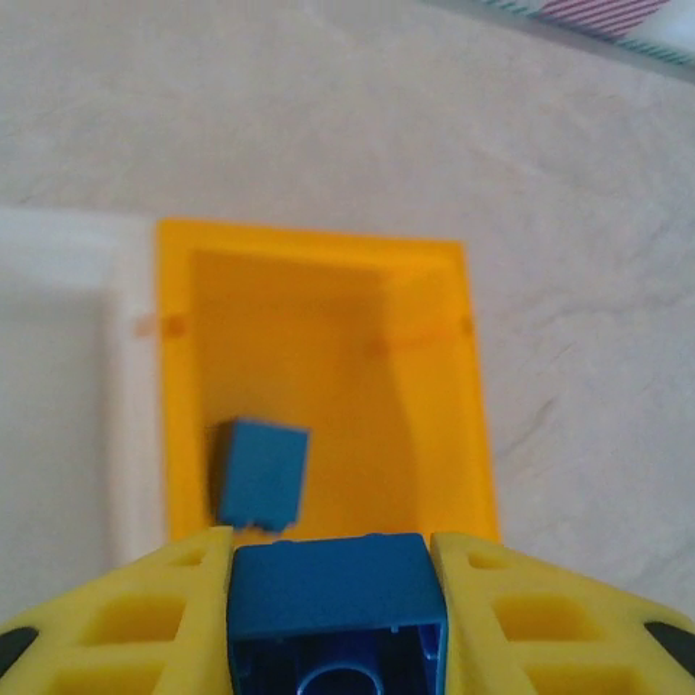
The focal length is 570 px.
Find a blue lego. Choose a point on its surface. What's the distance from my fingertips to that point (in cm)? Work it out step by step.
Where the fingertips would meet: pixel (338, 564), depth ≈ 9.3 cm
Blue lego: pixel (265, 456), depth ≈ 22.2 cm
Ahead = object depth - fingertip depth = 22.2 - 9.3 = 12.9 cm
Right of the fingertips ≈ -2.7 cm
Down from the fingertips ≈ 0.7 cm
Straight-line distance = √(ahead² + right² + down²) = √(12.9² + (-2.7)² + 0.7²) = 13.2 cm
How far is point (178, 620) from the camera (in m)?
0.070
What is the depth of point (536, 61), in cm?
37.8
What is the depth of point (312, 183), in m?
0.290
